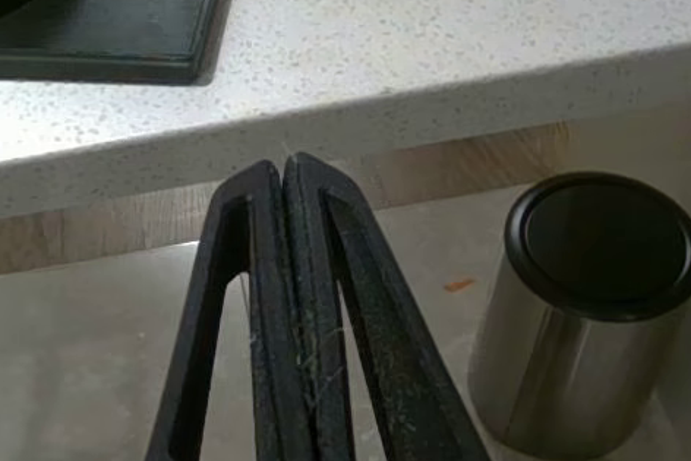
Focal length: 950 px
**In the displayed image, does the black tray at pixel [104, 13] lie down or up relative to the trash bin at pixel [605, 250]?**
Up.

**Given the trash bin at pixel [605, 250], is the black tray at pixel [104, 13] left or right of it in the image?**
Left.

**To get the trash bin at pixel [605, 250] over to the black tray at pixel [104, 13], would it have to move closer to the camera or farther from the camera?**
Closer.

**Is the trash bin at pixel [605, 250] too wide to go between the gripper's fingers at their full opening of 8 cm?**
Yep.

